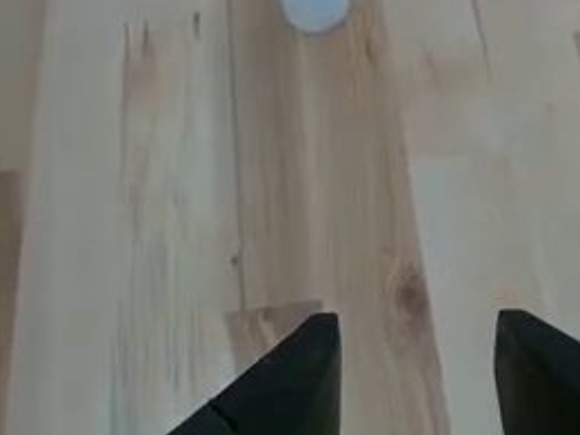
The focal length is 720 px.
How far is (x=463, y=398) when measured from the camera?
0.888 feet

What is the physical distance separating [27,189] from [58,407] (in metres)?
0.105

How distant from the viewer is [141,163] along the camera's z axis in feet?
1.118

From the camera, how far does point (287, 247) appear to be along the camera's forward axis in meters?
0.310

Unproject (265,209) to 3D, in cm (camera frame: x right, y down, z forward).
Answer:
(-1.0, -0.3, 32.0)

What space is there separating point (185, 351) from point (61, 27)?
192 millimetres

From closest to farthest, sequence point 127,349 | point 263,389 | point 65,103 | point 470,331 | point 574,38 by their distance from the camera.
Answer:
point 263,389, point 470,331, point 127,349, point 574,38, point 65,103

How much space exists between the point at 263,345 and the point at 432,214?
0.090 m

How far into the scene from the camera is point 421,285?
293mm

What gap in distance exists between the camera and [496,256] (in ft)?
0.961

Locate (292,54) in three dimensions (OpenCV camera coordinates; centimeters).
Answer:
(0.2, -8.0, 35.5)

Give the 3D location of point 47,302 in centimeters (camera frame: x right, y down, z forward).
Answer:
(-10.3, 3.7, 31.7)

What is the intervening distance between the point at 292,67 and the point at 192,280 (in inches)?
4.55

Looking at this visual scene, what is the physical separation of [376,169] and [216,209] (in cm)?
7.3

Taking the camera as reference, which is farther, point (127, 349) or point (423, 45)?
point (423, 45)

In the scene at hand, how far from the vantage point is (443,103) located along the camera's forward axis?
32.9 cm

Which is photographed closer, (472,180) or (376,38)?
(472,180)

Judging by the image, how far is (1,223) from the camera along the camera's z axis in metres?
0.338

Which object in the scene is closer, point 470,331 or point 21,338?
point 470,331

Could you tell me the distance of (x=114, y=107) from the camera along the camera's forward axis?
0.357 meters

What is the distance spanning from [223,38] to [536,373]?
308 millimetres

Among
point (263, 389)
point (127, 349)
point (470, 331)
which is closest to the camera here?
point (263, 389)

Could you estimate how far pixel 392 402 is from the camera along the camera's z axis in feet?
0.900
